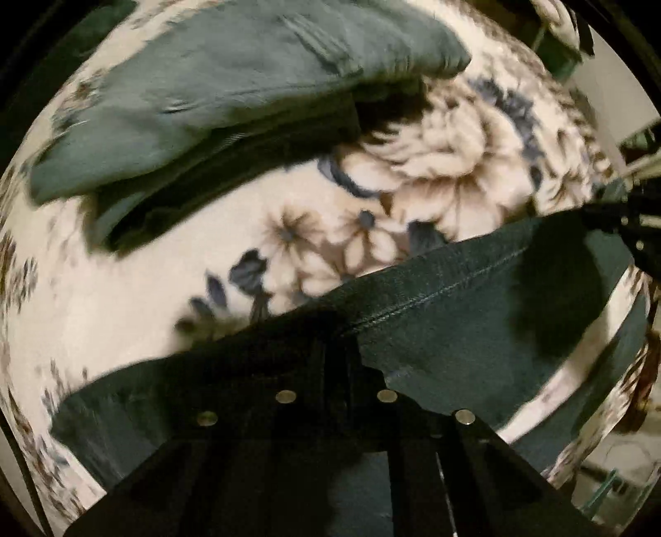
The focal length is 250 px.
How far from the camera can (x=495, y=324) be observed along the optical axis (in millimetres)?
181

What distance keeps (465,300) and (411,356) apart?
0.062 meters

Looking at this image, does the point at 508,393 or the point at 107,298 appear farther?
the point at 107,298

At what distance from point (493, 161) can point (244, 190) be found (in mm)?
237

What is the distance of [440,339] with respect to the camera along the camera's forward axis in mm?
177

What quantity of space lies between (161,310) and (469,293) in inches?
11.01

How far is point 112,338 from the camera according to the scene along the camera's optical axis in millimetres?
215

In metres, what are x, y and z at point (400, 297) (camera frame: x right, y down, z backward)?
(0.050, 0.011, -0.168)

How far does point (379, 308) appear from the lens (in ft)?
0.544

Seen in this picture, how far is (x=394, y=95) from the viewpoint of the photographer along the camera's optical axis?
0.178 metres

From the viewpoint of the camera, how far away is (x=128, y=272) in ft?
0.718

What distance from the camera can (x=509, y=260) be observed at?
18.1 cm

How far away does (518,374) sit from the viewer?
177 millimetres

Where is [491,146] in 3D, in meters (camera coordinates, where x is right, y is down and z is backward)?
(0.157, -0.129, -0.182)

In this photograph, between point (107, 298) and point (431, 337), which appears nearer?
point (431, 337)

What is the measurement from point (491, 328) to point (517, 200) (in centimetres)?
11.9

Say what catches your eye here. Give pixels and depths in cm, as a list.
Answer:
- floral blanket (136, 314): 21.7 cm
- dark green pants (475, 330): 18.0 cm

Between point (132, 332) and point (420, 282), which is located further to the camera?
point (132, 332)
